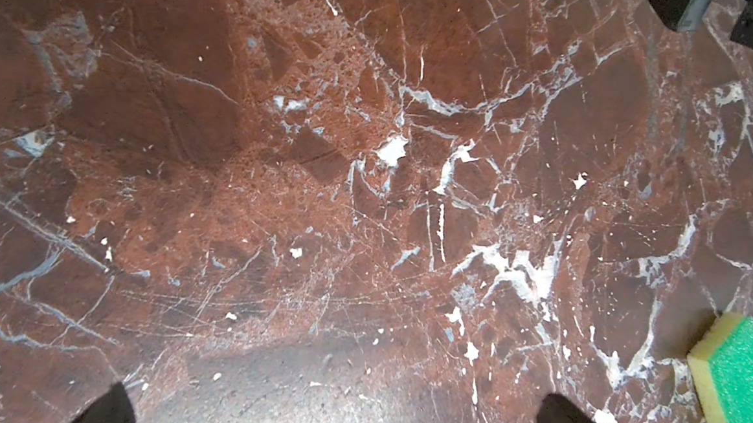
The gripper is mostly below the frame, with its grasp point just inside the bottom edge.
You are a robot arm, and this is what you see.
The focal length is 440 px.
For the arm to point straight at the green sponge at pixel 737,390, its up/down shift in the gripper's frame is 8.3 inches down.
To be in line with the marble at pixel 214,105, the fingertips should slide 2.2 inches left.
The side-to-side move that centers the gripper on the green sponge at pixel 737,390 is 12.6 inches right.
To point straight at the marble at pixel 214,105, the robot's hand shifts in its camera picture up.
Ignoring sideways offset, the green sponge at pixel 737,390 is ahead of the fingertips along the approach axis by 6.7 inches.
